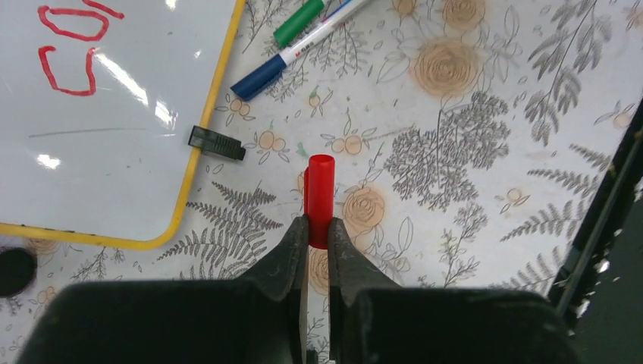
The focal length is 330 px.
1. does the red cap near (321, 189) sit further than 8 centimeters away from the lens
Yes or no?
yes
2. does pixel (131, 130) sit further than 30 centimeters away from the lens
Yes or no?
no
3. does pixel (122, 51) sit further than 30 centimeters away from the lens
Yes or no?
no
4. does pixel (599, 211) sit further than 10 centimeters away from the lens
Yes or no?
yes
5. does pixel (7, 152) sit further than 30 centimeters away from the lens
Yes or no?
no
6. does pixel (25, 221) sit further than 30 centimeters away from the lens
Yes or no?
no
